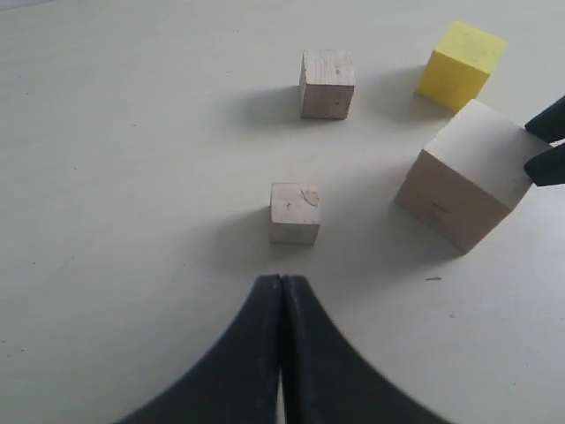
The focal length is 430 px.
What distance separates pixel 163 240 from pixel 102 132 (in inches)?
5.43

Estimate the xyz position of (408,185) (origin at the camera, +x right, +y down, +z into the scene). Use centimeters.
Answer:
(11.0, -0.6, 37.7)

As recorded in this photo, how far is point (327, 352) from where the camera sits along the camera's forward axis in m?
0.079

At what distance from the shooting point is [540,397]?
1.070ft

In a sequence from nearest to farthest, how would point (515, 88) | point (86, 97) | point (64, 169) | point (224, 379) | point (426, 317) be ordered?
point (224, 379), point (426, 317), point (64, 169), point (86, 97), point (515, 88)

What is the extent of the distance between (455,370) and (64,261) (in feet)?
1.056

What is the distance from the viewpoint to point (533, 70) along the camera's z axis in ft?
1.705

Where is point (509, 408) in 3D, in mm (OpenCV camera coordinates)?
(168, 158, 321)

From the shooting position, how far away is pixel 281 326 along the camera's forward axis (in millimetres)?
99

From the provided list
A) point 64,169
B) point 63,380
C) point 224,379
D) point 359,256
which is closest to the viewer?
point 224,379

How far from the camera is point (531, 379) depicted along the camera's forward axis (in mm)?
333

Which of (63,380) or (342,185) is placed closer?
(63,380)

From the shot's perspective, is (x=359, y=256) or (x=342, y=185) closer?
(x=359, y=256)

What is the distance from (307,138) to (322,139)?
15 millimetres

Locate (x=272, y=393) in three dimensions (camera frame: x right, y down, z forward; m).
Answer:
(-0.001, 0.032, 0.069)

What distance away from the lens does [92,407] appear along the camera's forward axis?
1.001ft

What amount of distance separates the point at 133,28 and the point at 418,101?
0.340 m

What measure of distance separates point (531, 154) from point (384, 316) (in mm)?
168

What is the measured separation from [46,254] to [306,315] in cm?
33.6

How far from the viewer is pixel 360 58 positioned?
0.513 meters

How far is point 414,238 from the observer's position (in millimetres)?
391

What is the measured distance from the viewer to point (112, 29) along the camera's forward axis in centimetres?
51.3
